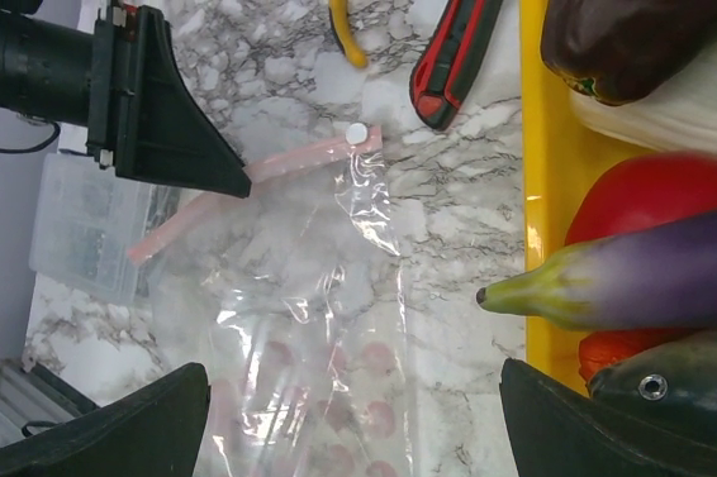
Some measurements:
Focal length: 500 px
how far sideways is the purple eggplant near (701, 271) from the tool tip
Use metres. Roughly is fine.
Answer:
right by 0.11
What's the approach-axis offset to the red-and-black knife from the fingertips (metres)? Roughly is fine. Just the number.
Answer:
0.23
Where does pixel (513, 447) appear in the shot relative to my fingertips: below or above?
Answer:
below
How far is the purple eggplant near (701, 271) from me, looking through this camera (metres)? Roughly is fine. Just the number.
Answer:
0.15
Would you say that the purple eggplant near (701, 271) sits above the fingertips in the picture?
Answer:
yes
